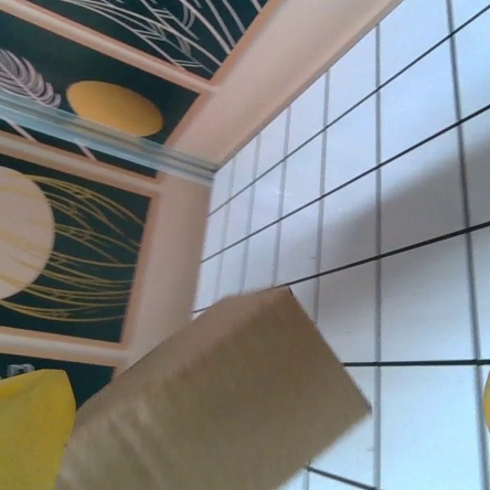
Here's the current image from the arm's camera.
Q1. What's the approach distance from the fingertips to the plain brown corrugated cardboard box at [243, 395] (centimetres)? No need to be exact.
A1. 3 cm

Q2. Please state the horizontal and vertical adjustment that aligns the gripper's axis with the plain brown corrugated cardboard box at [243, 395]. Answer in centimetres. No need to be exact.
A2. left 1 cm, down 3 cm

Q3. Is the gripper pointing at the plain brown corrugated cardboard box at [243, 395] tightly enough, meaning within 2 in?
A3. yes

